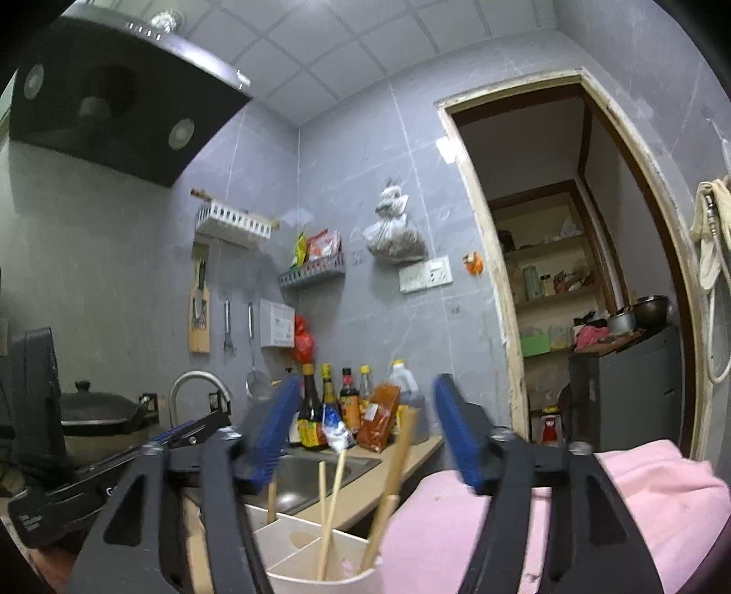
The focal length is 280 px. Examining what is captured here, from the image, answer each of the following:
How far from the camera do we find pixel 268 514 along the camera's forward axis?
0.635 ft

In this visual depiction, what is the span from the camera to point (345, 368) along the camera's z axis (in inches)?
36.27

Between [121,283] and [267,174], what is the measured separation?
80.2cm

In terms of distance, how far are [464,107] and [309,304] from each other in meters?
1.065

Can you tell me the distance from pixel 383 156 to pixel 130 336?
1086 millimetres

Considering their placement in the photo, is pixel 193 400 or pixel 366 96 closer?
pixel 193 400

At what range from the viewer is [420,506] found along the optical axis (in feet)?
1.155

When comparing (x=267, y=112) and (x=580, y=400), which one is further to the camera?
(x=267, y=112)

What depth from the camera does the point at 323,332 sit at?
1.059m

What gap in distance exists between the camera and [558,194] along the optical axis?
5.431ft

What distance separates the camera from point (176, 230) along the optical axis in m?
0.714

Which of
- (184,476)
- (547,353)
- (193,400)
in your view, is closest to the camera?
(184,476)

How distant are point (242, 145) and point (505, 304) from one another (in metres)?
1.195

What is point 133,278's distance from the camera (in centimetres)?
57.7

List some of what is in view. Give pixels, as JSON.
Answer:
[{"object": "pink cloth", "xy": [640, 493]}, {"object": "wok", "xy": [100, 411]}, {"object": "thick wooden handle", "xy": [394, 475]}]

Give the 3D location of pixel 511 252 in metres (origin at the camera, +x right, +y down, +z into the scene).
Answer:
(1.109, -0.388, 1.854)

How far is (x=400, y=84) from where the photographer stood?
3.399 ft

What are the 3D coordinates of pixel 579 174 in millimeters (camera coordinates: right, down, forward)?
(1606, -969, 1444)
